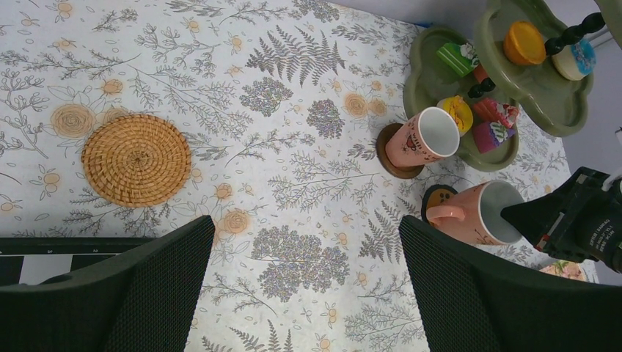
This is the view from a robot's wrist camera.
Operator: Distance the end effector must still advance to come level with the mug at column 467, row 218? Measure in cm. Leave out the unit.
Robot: 13.7
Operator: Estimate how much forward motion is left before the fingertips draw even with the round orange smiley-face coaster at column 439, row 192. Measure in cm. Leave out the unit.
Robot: 22.6
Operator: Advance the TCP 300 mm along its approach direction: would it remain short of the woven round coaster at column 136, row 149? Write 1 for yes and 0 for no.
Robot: 0
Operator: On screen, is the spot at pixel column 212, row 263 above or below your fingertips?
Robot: below
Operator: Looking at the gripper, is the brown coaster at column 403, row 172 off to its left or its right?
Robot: right
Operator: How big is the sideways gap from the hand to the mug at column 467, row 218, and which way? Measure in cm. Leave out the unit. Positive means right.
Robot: 19.8
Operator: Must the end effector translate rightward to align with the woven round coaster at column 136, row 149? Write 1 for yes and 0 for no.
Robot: 0
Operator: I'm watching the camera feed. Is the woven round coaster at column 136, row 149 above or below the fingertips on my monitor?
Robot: above
